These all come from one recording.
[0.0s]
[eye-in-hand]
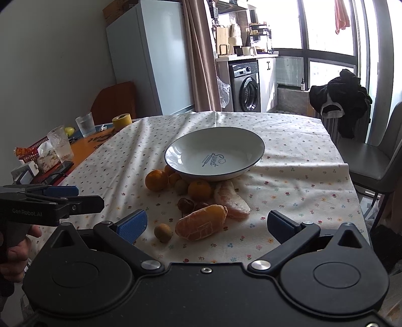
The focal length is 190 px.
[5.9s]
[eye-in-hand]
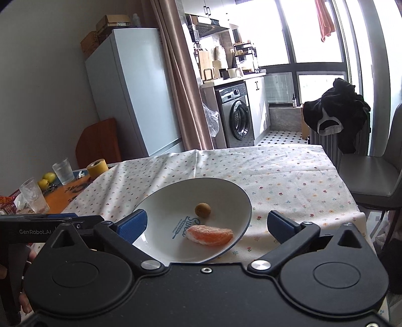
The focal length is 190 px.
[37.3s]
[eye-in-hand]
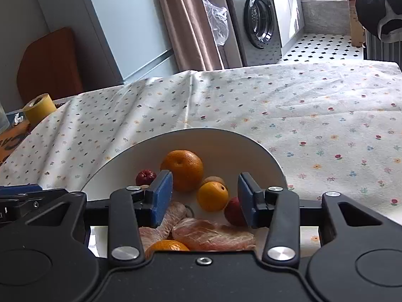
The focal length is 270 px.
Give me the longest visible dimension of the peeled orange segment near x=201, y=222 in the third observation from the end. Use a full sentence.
The true length of the peeled orange segment near x=201, y=222 in the third observation from the end, not its pixel size, is 76 millimetres.
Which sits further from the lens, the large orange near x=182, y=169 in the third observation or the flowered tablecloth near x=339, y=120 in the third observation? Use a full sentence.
Of the pair the flowered tablecloth near x=339, y=120 in the third observation and the large orange near x=182, y=169 in the third observation, the one farther out is the flowered tablecloth.
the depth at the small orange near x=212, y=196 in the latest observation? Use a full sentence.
From the lens, the small orange near x=212, y=196 in the latest observation is about 223 millimetres away.
